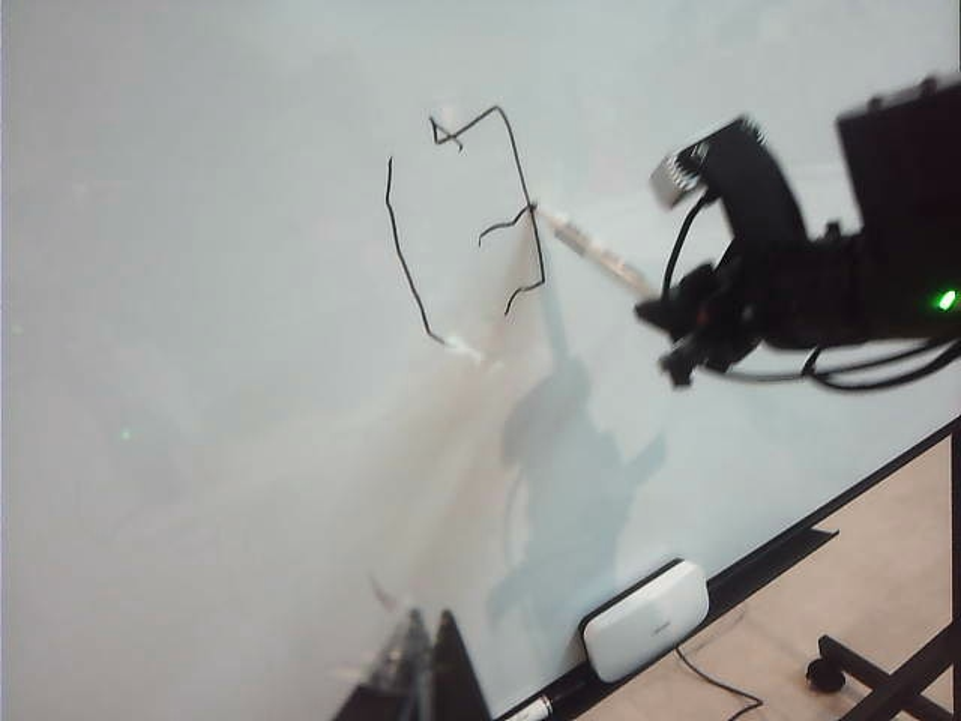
Q: From the jaws, how far left or right is the whiteboard at pixel (248,451)?
A: Left 15.1 centimetres.
Q: I need the approach-axis distance from the fingertips to the whiteboard at pixel (248,451).
A: 29.1 centimetres.
